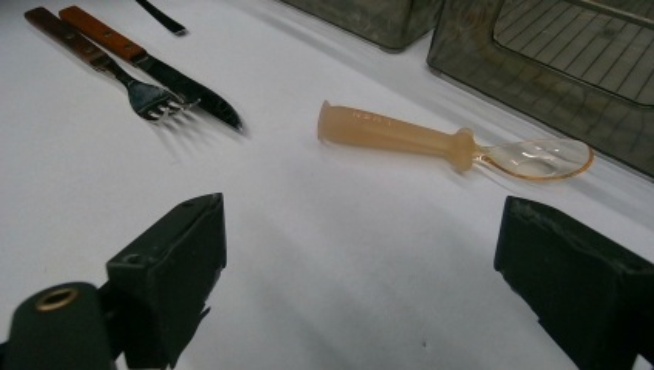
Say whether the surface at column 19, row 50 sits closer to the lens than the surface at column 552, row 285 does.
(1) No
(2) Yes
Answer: (1)
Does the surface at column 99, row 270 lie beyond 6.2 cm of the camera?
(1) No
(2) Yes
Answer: (2)
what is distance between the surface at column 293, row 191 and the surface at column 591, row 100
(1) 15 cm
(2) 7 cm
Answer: (1)
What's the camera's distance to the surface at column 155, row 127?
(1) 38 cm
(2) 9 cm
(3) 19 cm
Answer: (3)
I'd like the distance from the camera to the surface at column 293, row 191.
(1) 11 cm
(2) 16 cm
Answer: (2)
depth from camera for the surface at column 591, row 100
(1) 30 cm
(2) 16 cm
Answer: (2)
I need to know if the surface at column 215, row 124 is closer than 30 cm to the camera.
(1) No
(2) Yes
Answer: (2)
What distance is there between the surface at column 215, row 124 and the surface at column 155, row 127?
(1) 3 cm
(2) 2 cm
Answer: (1)
